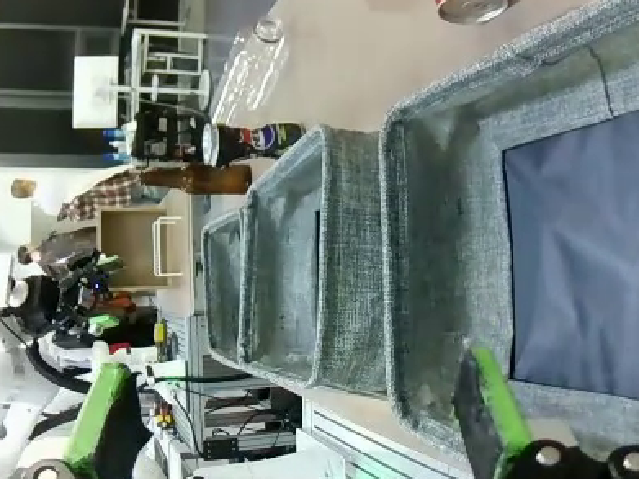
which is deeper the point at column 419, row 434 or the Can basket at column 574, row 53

the point at column 419, row 434

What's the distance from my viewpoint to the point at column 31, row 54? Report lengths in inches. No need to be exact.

198 inches

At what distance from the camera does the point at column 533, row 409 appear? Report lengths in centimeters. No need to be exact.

37 centimeters

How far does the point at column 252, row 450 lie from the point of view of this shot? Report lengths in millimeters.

2282 millimeters

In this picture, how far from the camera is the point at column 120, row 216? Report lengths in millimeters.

2589 millimeters

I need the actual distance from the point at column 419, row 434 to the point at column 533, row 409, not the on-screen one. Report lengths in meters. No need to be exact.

0.08 meters

